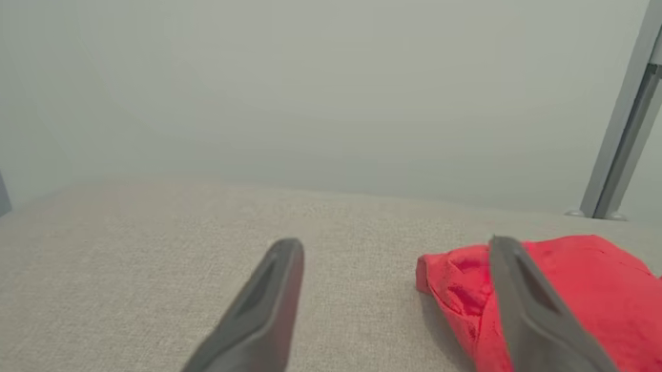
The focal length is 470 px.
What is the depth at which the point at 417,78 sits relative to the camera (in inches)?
27.51

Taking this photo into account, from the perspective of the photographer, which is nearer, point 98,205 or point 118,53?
point 98,205

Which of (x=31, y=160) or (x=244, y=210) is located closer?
(x=244, y=210)

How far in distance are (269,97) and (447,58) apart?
0.890 ft

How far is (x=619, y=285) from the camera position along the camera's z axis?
0.254 m

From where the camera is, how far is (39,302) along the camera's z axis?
31.7 centimetres

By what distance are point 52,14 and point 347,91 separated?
41.9 centimetres

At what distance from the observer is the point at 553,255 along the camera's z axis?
0.942 ft

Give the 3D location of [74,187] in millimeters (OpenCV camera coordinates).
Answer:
(-258, 3, 519)

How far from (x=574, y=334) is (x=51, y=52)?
32.65 inches

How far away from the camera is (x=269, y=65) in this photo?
0.716 metres

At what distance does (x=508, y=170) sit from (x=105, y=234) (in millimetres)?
586

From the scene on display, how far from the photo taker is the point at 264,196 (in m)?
0.468

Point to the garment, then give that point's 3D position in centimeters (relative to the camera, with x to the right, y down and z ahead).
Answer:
(651, 331), at (16.9, 7.6, 22.0)

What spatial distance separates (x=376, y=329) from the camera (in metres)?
0.285

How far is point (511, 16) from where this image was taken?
64.7 centimetres

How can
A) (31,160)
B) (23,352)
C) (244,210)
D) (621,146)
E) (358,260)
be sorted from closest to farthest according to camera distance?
(23,352) < (358,260) < (244,210) < (621,146) < (31,160)

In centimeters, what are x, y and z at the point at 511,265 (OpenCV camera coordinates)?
(3.7, 1.6, 9.1)
